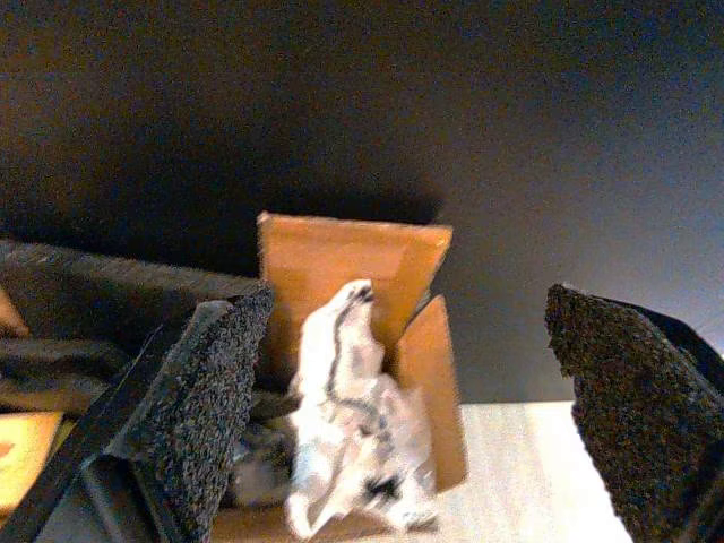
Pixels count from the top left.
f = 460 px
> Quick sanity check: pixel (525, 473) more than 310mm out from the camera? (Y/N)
Y.
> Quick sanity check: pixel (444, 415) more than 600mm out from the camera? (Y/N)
N.
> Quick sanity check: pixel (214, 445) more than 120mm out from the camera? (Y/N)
N.
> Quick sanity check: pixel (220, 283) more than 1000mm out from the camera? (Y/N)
N.
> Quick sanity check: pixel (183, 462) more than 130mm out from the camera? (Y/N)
N.
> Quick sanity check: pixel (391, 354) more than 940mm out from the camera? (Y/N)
N.
